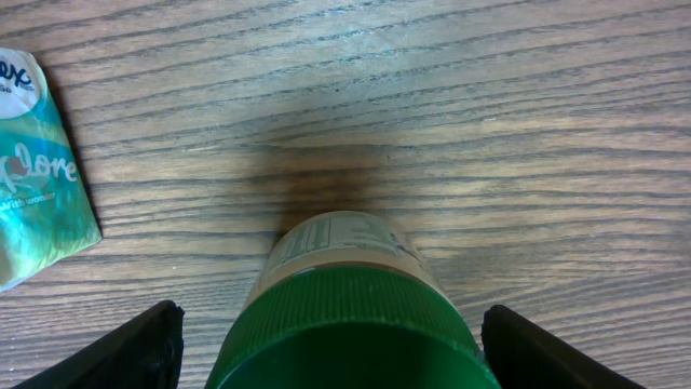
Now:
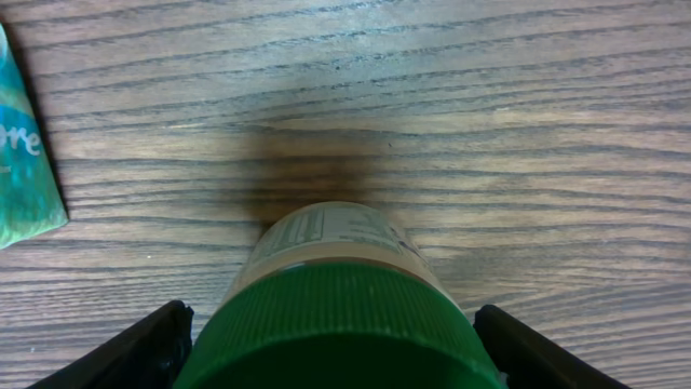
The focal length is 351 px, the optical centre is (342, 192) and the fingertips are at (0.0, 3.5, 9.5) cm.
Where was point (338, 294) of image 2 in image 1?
[343, 291]
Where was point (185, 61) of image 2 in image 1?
[200, 91]
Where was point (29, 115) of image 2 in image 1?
[66, 146]
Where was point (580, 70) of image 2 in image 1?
[559, 80]
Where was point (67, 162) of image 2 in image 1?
[99, 186]
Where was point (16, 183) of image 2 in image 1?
[59, 207]
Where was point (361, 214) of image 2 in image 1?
[363, 222]
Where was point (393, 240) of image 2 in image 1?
[392, 244]
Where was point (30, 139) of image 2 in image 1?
[69, 168]
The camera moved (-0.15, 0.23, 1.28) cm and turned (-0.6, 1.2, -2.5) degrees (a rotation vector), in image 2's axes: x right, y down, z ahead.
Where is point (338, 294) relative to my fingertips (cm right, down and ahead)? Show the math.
Match in image 1: (343, 291)
Lens distortion: small
Without the rotation = (343, 291) rotated by (0.6, -1.2, 2.5) degrees = (331, 287)
Parallax in x = 331 - 338 = -7 px, too small to triangulate
Depth by eye ≈ 6.4 cm
Right of the camera = (x - centre x) * depth / focal length = (338 - 342) * 6.4 / 351 = -0.1 cm
Down from the camera = (y - centre y) * depth / focal length = (294 - 192) * 6.4 / 351 = 1.9 cm
Offset = (right, down, depth) - fingertips = (-0.1, 1.9, 6.4) - (0.0, 3.5, 9.5) = (-0.1, -1.6, -3.1) cm
Would the fingertips close on that exact spot? no
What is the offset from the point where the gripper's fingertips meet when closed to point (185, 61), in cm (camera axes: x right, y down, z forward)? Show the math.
Match in image 1: (200, 91)
Lens distortion: small
Without the rotation = (200, 91) rotated by (0.6, -1.2, 2.5) degrees = (196, 80)
Parallax in y = 80 - 61 = 19 px
Pixels from centre = 80 - 192 = -112 px
Depth = (focal length * move down - pixels from centre * move ahead) / parallax = (351 * 0.23 - (-112) * 1.28) / 19 = (80.73 - (-143.36)) / 19 = 224.09 / 19 = 11.8 cm
Right of the camera = (x - centre x) * depth / focal length = (185 - 342) * 11.8 / 351 = -5.3 cm
Down from the camera = (y - centre y) * depth / focal length = (61 - 192) * 11.8 / 351 = -4.4 cm
Offset = (right, down, depth) - fingertips = (-5.3, -4.4, 11.8) - (0.0, 3.5, 9.5) = (-5.3, -7.9, 2.3) cm
Would the fingertips close on that exact spot? no
